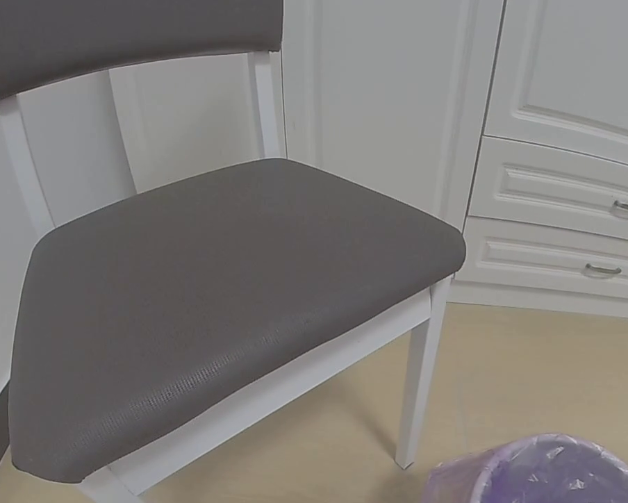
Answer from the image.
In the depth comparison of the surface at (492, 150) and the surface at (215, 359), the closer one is the surface at (215, 359).
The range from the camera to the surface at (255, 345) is 218 mm.
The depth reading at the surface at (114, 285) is 288 mm.
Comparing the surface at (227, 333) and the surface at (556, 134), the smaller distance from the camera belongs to the surface at (227, 333).
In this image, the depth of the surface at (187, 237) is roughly 345 mm.
